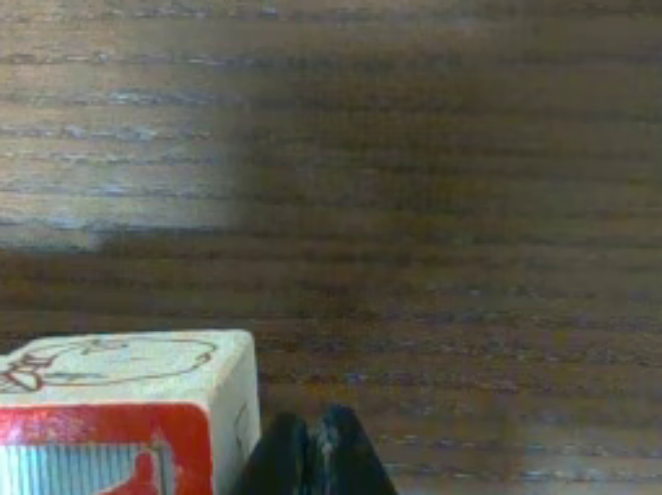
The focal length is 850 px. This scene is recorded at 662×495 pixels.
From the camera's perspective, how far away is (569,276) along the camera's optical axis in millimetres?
105

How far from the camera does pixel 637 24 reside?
0.330ft

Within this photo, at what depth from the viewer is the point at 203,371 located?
0.088 m

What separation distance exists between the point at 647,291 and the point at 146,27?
2.76 inches

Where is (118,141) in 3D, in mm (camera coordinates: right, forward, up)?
(-28, 107, 14)

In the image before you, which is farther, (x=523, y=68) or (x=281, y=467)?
(x=523, y=68)

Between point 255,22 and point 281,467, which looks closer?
point 281,467

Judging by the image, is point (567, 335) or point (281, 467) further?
point (567, 335)

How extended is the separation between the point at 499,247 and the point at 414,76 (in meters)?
0.024

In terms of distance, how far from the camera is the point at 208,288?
10.8 centimetres

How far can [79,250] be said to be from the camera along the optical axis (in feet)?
0.357

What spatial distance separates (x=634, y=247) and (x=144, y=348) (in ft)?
0.197

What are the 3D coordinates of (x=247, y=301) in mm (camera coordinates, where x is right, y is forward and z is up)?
(-11, 108, -7)

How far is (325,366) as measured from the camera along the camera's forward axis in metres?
0.108

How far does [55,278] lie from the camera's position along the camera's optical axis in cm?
11.0

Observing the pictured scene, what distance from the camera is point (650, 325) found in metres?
0.105

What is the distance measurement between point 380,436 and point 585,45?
2.15 inches

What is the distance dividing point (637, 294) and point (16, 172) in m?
0.080

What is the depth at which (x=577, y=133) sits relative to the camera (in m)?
0.103

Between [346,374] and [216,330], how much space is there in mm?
17

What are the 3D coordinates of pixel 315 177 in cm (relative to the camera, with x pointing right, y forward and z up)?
(-0.2, 10.6, 0.9)
